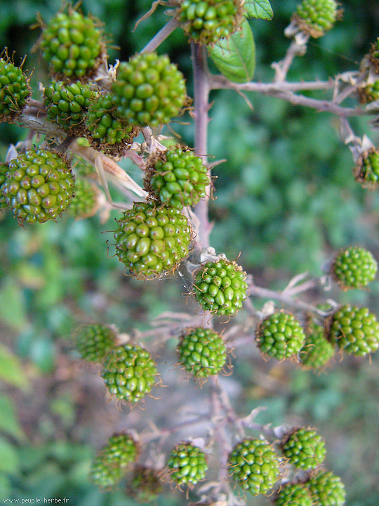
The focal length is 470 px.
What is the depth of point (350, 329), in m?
0.101
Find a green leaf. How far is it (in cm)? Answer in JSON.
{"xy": [236, 55], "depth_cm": 9.3}
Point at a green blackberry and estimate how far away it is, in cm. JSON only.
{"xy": [152, 239], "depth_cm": 7.4}
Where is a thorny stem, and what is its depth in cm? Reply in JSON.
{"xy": [201, 131], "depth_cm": 9.7}
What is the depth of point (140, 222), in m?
0.075
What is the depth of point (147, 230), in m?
0.074
